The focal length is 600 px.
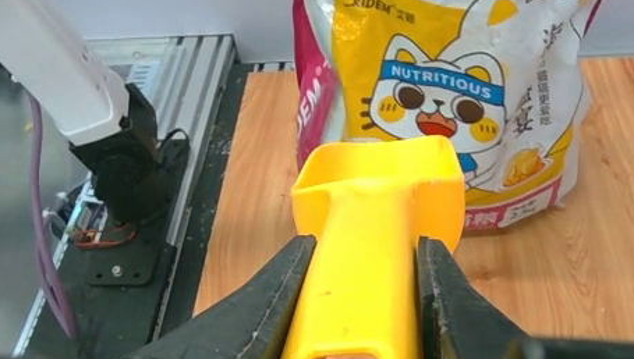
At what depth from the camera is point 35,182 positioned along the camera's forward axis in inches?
26.01

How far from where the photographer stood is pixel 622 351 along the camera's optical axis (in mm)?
32

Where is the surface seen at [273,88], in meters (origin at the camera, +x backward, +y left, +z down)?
(-0.802, 0.055, -0.121)

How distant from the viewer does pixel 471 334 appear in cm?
8.2

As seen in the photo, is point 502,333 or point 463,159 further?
point 463,159

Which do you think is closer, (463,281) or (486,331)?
(486,331)

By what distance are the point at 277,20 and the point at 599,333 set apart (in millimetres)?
587

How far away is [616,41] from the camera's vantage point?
815 mm

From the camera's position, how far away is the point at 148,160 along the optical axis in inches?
23.91

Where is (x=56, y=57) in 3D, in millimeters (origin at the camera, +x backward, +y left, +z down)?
(-510, 210, -99)

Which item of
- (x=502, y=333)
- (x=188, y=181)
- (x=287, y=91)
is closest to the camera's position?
(x=502, y=333)

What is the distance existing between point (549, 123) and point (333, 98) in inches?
7.25

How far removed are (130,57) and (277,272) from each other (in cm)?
82.4

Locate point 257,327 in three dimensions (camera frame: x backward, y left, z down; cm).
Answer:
(-9.2, 0.9, 2.2)

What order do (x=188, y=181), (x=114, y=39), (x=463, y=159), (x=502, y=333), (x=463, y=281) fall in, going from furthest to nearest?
(x=114, y=39), (x=188, y=181), (x=463, y=159), (x=463, y=281), (x=502, y=333)

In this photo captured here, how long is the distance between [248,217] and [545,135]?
33.2cm

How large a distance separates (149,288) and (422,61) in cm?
37.0

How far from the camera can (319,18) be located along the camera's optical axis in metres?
0.448

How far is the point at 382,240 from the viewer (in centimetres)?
12.6

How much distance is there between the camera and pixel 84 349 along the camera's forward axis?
59.3cm

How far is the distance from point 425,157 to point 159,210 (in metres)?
0.521

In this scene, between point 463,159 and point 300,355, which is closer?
point 300,355

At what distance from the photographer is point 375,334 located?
8.8 cm
